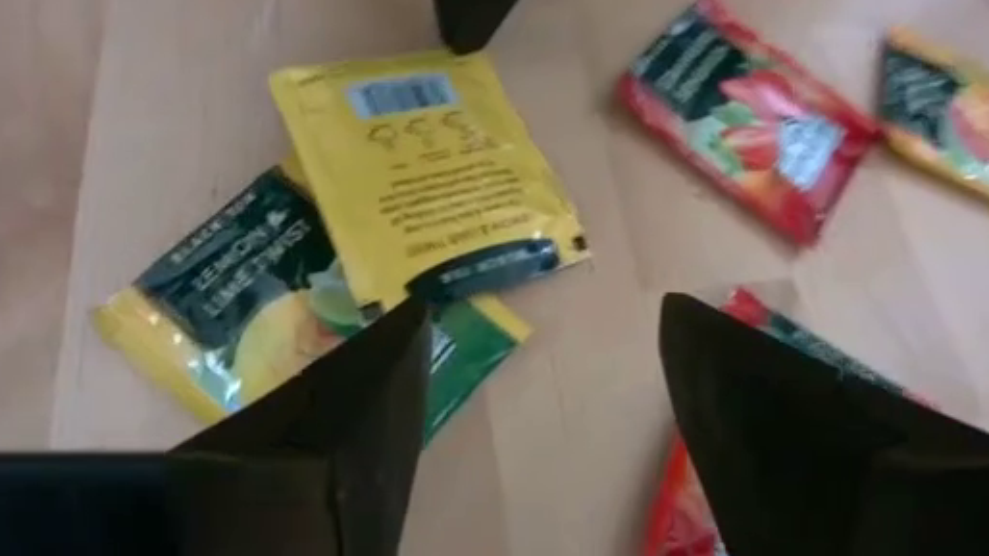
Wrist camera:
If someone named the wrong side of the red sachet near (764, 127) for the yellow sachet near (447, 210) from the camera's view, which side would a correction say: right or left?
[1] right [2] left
[2] left
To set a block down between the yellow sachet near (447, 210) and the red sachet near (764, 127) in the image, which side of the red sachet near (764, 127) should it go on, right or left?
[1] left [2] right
[1] left
